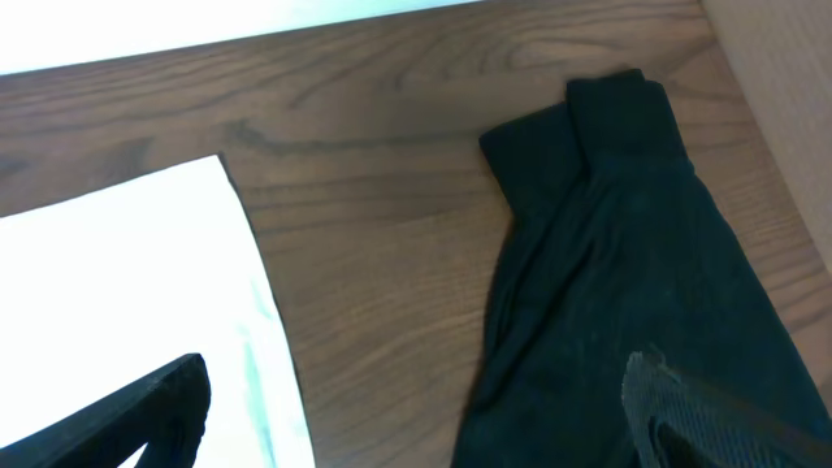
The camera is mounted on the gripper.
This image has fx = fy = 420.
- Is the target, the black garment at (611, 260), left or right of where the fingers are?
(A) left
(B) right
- (B)
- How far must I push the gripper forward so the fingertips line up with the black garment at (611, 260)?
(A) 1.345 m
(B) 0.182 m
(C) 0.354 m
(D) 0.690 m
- (B)
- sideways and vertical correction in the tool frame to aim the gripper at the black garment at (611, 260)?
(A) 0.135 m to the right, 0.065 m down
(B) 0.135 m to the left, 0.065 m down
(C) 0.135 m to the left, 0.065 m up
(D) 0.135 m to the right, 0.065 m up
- (A)
